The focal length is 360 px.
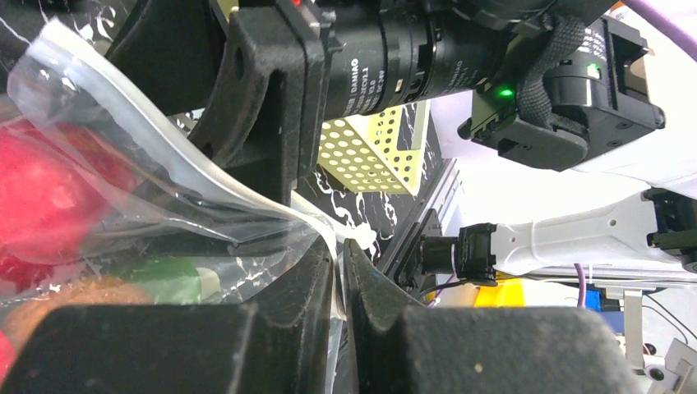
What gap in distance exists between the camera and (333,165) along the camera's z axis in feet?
1.245

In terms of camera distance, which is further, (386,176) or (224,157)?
(386,176)

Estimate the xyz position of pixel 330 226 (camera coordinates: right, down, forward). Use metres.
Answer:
(-0.004, 0.010, 0.134)

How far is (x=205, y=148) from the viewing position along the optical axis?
11.6 cm

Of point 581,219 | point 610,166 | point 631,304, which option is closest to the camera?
point 610,166

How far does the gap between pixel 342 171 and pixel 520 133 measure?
0.770 feet

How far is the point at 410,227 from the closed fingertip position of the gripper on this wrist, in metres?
0.454

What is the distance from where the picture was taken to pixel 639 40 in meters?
0.190

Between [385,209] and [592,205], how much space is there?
0.492m

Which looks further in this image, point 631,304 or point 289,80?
point 631,304

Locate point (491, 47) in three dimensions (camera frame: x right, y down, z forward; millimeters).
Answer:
(70, -72, 167)

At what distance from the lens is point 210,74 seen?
0.611 feet

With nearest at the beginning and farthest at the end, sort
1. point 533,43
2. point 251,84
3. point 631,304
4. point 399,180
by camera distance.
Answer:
point 251,84
point 533,43
point 399,180
point 631,304

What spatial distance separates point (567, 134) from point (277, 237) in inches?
5.72

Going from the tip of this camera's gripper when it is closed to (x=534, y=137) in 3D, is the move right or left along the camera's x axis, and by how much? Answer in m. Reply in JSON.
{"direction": "right", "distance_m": 0.096}

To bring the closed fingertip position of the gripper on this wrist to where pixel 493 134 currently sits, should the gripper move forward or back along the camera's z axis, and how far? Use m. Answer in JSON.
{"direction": "forward", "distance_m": 0.029}

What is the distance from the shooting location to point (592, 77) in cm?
16.7

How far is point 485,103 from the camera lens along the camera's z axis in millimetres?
186

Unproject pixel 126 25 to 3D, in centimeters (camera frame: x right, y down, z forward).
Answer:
(-9.9, -8.0, 16.0)

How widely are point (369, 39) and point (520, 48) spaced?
0.077 meters

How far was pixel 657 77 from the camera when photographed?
18.7cm

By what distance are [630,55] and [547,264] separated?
1.064 ft

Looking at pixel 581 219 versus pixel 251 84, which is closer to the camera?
pixel 251 84

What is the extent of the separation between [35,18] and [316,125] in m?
0.196

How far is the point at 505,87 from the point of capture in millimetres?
173

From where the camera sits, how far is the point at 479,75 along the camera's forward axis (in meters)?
0.175

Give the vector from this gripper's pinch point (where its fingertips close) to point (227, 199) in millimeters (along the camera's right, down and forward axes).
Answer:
(-38, -18, -23)
